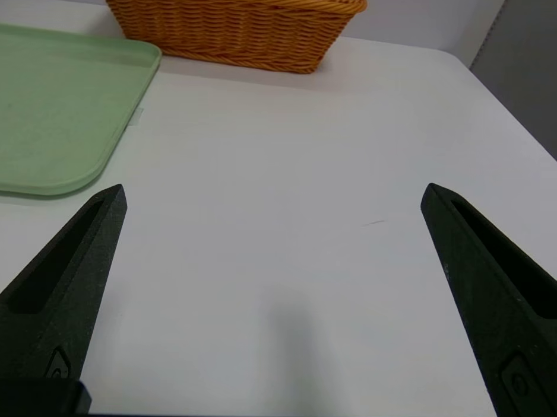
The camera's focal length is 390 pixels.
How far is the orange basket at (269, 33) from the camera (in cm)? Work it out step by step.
Physical size ≈ 23.7 cm
Opposite edges: (125, 35), (338, 35)
Size in the image = 338 − 125 = 213 px
Distance from the camera = focal length × physical size / size in the image = 390 × 23.7 / 213 = 43.4 cm
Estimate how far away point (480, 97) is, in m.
0.465
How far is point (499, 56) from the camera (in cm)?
64.7
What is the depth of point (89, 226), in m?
0.098
